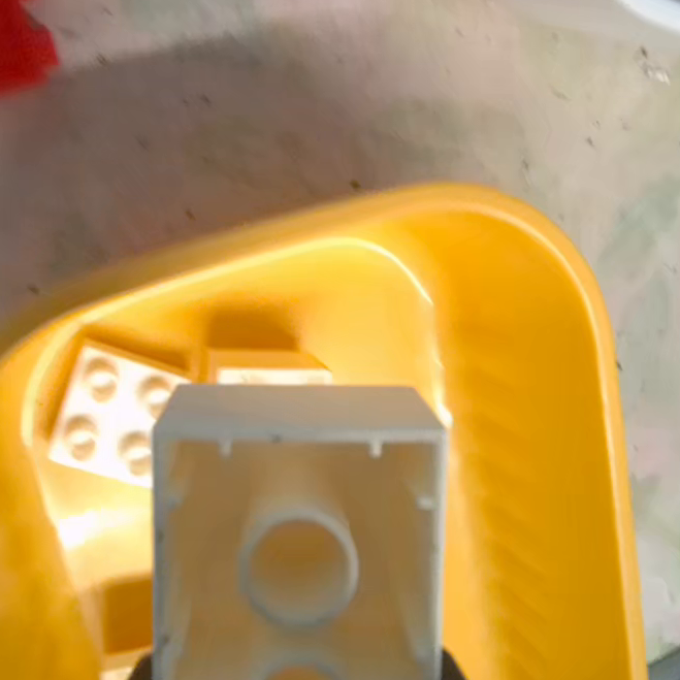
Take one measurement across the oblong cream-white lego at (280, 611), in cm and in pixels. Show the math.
Real size ≈ 3.0 cm
Opposite edges: (154, 611), (440, 611)
Size in the image = 440 − 154 = 286 px
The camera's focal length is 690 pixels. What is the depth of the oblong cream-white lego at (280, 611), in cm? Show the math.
Distance = focal length × real size / size in the image = 690 × 3.0 / 286 = 7.2 cm
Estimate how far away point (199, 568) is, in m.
0.072
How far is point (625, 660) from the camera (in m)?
0.194
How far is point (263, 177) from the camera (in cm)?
20.8
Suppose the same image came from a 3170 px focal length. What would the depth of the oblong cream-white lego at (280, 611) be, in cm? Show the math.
Distance = focal length × real size / size in the image = 3170 × 3.0 / 286 = 33.3 cm
